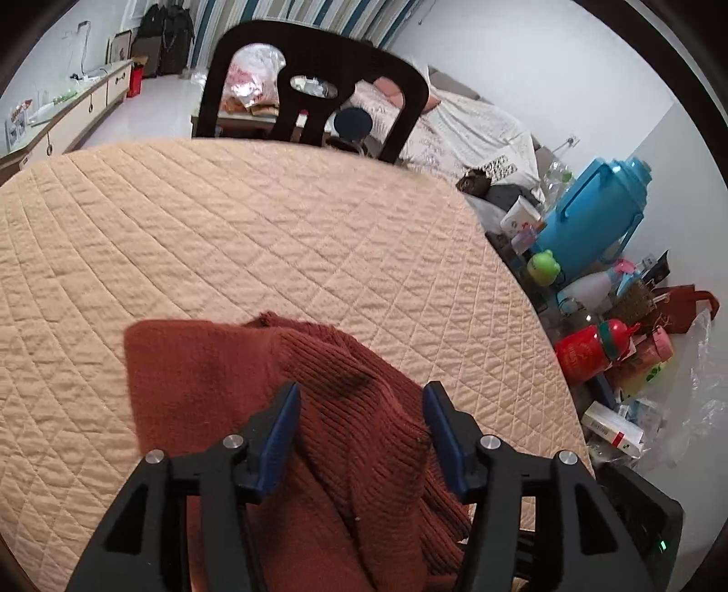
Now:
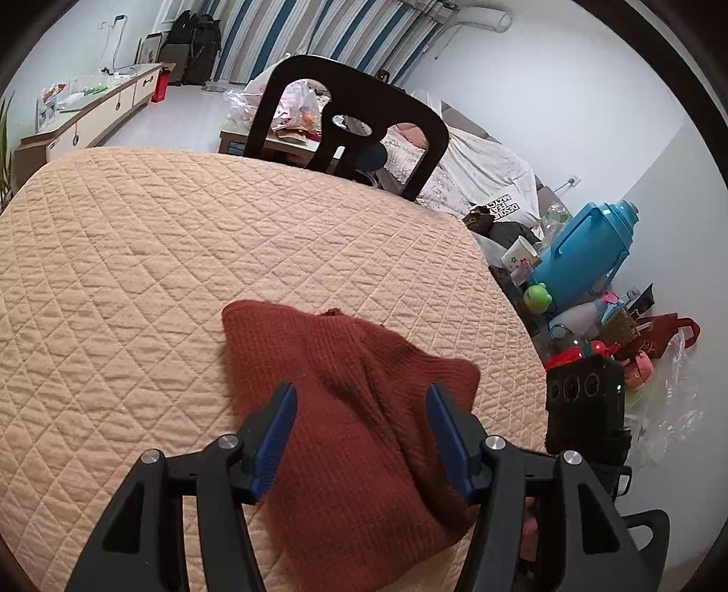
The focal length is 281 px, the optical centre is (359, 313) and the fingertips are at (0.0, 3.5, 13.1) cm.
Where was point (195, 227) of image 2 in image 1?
[116, 231]
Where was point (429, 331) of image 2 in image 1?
[407, 324]
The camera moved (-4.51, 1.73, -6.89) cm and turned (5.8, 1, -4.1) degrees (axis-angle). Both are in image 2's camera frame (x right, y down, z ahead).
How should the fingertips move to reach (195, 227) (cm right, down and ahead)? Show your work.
Same point in image 1: (116, 231)
Lens distortion: too large to triangulate
Depth by eye ~ 24.1 cm
Right of the camera ~ -16.6 cm
Down from the camera ~ -8.8 cm
Offset = (right, down, depth) - fingertips = (-16.6, -8.8, 24.1) - (0.0, 3.5, 13.1) = (-16.6, -12.3, 11.0) cm
Would the fingertips close on that exact spot? no
